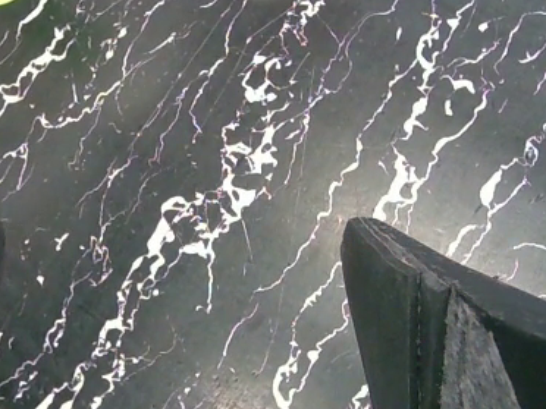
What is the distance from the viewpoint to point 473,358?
8.8 cm

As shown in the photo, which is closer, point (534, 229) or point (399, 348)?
point (399, 348)

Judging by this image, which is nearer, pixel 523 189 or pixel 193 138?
pixel 523 189

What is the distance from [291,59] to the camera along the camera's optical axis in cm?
45.2

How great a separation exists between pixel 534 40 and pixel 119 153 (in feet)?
1.056

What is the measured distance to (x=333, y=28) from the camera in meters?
0.451

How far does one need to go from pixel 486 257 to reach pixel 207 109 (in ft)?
0.746

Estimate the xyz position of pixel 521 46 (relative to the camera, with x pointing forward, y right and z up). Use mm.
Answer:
(428, 177, 114)

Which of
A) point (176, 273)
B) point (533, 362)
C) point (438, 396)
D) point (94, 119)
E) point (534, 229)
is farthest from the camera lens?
point (94, 119)

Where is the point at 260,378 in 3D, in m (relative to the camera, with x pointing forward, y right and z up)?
(0.412, -0.010, -0.121)

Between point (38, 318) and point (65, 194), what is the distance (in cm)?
10.1

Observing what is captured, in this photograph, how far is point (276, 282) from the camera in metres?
0.422

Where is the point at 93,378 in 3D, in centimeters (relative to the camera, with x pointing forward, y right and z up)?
(42.8, -13.5, -13.0)

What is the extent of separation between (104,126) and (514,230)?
315 millimetres

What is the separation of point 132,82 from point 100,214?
113 millimetres

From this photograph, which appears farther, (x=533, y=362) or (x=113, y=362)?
(x=113, y=362)

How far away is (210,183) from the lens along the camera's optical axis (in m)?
0.442

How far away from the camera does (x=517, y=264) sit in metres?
0.402

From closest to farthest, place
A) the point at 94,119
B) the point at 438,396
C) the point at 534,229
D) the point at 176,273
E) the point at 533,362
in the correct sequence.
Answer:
1. the point at 533,362
2. the point at 438,396
3. the point at 534,229
4. the point at 176,273
5. the point at 94,119

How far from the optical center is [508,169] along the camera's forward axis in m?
0.414

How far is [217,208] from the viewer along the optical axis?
438 mm

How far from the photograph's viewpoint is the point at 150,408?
16.48 inches

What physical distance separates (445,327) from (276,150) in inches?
13.77
